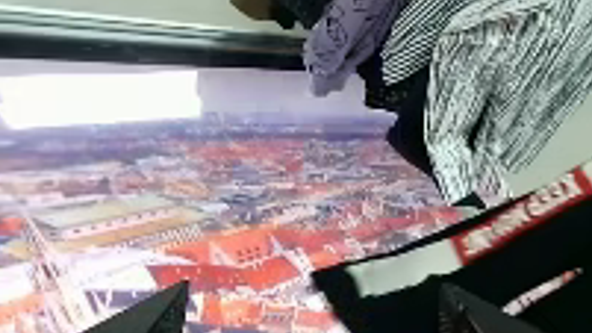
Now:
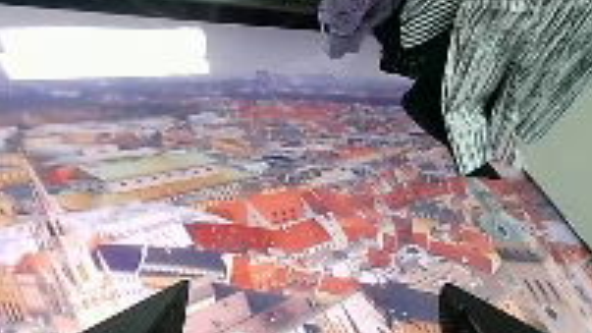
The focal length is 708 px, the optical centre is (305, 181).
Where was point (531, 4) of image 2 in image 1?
[506, 38]
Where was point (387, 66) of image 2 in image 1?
[371, 101]
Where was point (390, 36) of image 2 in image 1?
[372, 73]
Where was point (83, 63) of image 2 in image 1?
[74, 110]
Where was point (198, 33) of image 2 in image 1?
[185, 77]
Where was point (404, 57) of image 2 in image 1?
[387, 92]
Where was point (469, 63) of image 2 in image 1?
[449, 97]
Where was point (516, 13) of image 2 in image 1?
[492, 46]
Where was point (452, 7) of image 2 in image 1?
[431, 42]
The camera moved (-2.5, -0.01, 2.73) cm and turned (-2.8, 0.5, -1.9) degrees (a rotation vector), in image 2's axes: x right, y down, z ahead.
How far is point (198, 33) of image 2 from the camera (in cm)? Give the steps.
In image 1: (185, 77)
Lens distortion: small
With the camera's turn undone = (185, 77) rotated by (2.8, -0.5, 1.9) degrees = (182, 37)
Disparity in x = 182 - 198 = -16 px
Pixels from centre = 182 - 305 = -123 px
Depth = (focal length * move right - pixels from centre * move ahead) / disparity = (708 * (-2.5) - (-123) * 2.73) / (-16) = (-1770 - (-335.79)) / (-16) = -1434.21 / (-16) = 89.6 cm
